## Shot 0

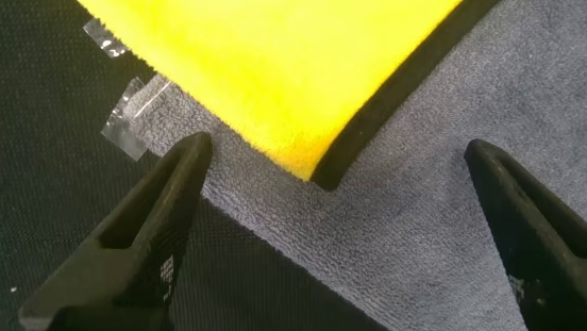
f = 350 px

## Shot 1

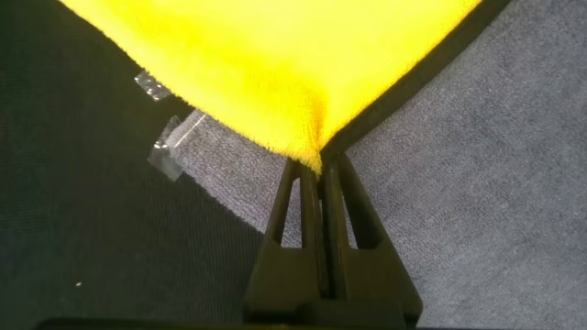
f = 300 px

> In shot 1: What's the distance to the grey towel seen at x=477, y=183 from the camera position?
It's about 149 mm away.
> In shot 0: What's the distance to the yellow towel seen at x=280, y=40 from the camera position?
That's 116 mm.
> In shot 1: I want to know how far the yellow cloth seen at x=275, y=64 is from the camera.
Looks like 134 mm.
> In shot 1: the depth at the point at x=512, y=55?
Estimated at 132 mm.
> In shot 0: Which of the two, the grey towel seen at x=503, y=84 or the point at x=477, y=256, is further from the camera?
Looks like the point at x=477, y=256.
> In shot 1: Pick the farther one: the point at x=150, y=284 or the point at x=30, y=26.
the point at x=150, y=284
